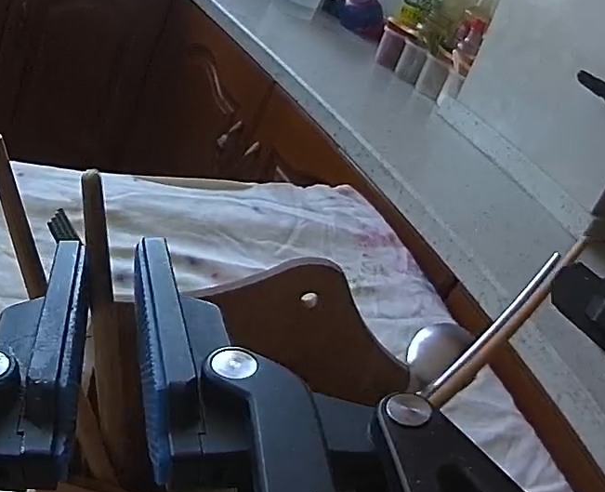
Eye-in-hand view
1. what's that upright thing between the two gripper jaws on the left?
it's a wooden stick with a rounded tip, maybe the handle of a utensil.
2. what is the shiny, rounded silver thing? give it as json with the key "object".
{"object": "metal ladle or spoon head"}
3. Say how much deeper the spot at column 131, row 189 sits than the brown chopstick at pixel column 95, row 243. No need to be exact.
It's 371 millimeters farther away.
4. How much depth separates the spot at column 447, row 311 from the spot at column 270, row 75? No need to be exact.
Around 287 millimeters deeper.
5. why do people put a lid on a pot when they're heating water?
it keeps the heat and steam in so the water boils faster.
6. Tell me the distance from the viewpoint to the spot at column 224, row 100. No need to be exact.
The spot at column 224, row 100 sits about 985 millimeters away.
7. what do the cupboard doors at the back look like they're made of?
they look like they're made of dark reddish-brown wood.
